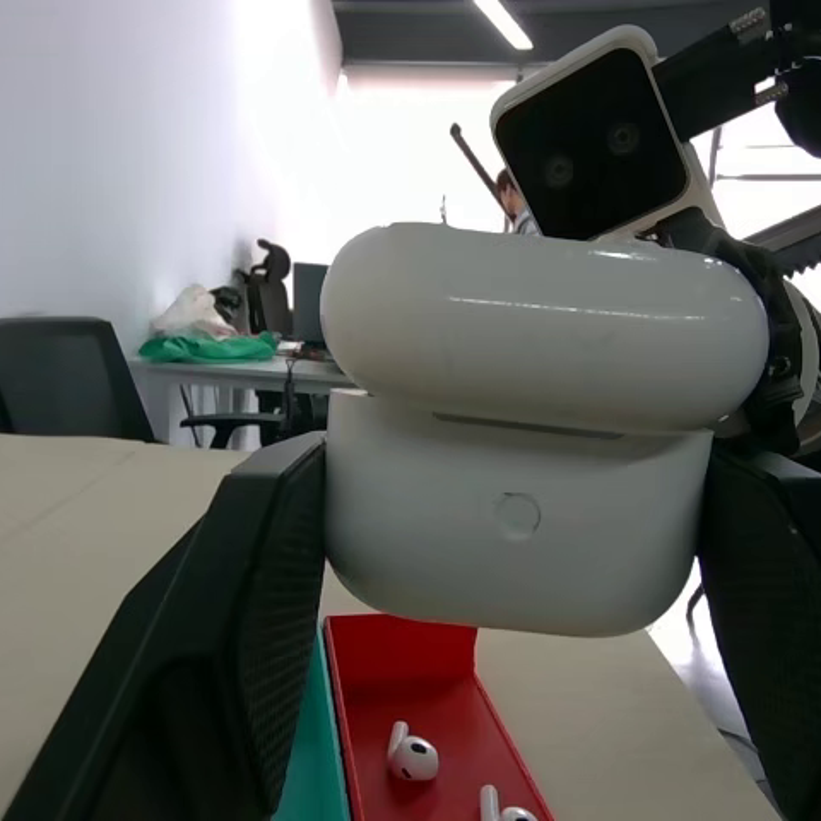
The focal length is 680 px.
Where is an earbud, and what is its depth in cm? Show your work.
Location: (413, 756)
Opposite edges: (389, 751), (437, 751)
Size in the image = 437 - 389 = 48 px
Physical size ~ 1.7 cm
Depth = focal length * physical size / size in the image = 680 * 1.7 / 48 = 24.1 cm
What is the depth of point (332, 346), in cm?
8.3
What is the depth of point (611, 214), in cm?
18.4
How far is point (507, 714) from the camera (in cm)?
29.0
